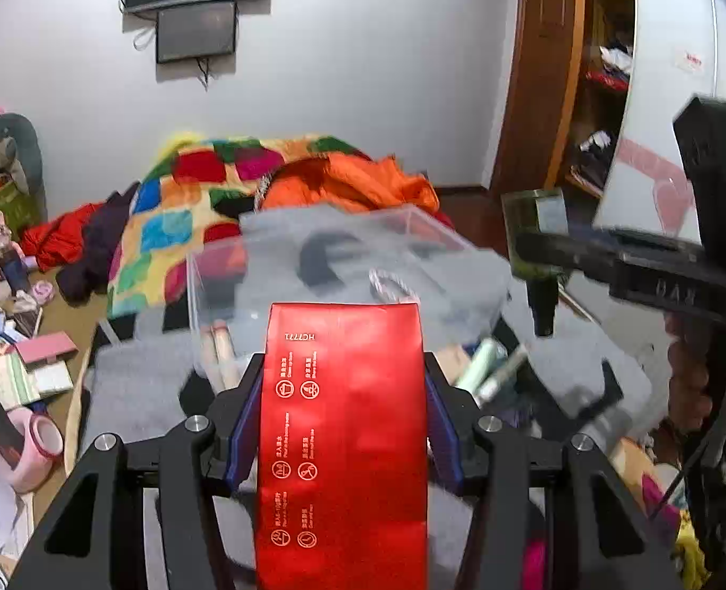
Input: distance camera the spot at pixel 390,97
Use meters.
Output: About 1.715 m
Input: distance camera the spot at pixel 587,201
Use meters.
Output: About 1.312 m
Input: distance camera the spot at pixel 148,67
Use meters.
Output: About 1.023 m
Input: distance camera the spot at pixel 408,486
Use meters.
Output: About 0.089 m
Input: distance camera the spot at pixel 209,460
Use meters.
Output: About 0.066 m
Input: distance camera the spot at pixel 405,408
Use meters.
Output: About 0.100 m
